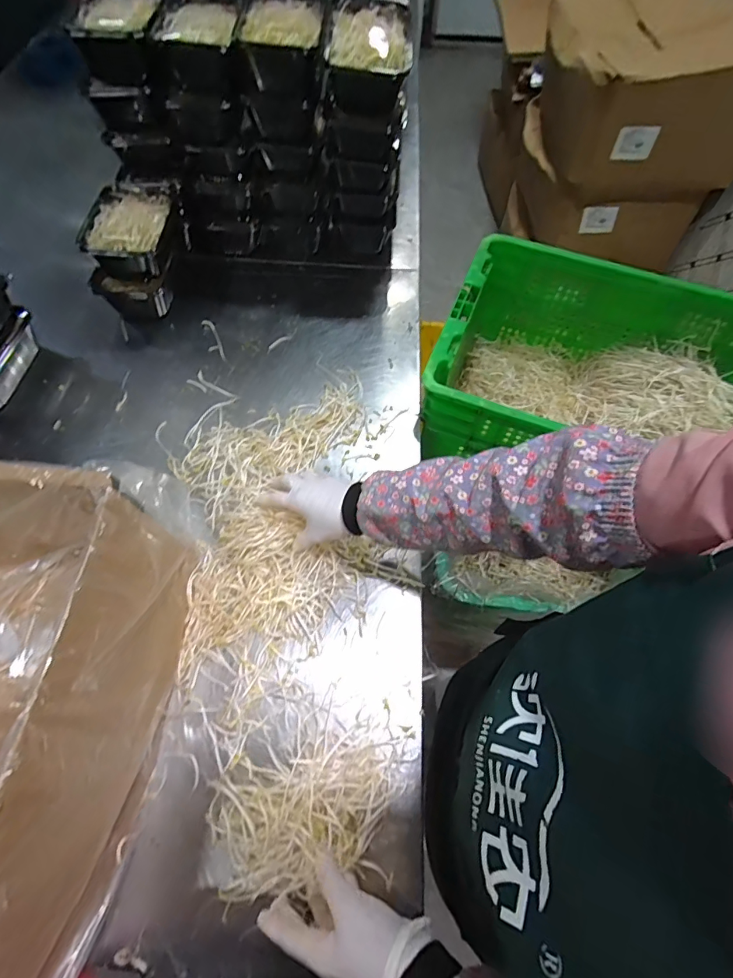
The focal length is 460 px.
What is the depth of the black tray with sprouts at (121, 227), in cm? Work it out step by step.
Endpoints: (79, 233), (175, 233)
Physical size ≈ 15.9 cm
Apparent size = 175 - 79 = 96 px
Depth = focal length × physical size / apparent size = 460 × 15.9 / 96 = 76.2 cm
